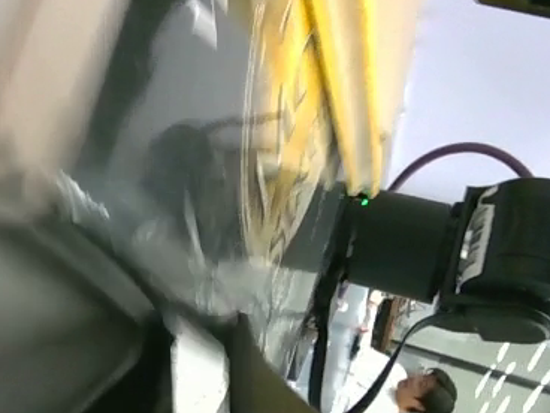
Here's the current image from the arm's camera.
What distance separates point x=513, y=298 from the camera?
31 centimeters
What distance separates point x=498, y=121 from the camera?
65 centimeters
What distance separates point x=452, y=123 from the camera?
67 centimeters
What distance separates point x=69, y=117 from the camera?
9 centimeters
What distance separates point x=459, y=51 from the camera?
61 centimeters
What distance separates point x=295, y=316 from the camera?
29 centimeters
